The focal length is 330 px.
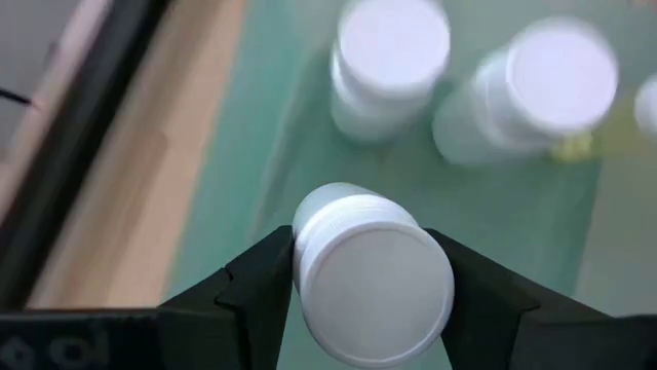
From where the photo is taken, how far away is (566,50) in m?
0.10

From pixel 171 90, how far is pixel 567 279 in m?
0.23

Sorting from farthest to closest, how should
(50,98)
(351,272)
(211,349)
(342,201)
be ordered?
(50,98)
(342,201)
(351,272)
(211,349)

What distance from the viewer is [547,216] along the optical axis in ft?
0.57

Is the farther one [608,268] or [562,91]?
[608,268]

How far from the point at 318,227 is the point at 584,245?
0.531 feet

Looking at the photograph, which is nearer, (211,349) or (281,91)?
(211,349)

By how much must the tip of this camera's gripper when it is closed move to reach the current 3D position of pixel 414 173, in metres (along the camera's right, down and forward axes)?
(0.034, -0.027, 0.065)

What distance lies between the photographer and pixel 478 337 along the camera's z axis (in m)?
0.07

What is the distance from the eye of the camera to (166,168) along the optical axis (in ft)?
0.57

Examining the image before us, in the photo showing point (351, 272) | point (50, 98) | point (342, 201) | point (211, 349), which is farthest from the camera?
point (50, 98)

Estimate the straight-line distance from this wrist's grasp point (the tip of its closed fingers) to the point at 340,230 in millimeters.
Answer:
37

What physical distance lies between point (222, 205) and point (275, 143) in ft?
0.14

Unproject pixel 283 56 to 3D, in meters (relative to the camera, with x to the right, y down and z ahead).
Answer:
(-0.026, -0.072, 0.180)

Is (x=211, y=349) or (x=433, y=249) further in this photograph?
(x=433, y=249)

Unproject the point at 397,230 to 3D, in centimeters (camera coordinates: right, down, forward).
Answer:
(1.5, 0.9, 7.4)

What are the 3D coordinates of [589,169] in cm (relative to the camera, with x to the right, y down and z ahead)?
(13.8, -1.0, 17.5)

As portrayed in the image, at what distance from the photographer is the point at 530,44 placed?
0.10 meters

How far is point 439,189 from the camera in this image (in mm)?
174

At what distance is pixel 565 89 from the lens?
0.10m

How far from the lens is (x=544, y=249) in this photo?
0.17 metres

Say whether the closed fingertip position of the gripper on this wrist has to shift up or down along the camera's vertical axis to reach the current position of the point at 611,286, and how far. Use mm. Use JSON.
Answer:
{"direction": "down", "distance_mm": 32}

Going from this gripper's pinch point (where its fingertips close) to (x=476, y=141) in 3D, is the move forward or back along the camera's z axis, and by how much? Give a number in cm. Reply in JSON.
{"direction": "forward", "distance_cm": 2.7}

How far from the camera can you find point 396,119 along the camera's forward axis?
0.441 feet

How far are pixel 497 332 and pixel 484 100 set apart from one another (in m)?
0.08

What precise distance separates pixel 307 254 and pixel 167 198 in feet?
0.40

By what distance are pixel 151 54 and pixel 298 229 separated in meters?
0.15
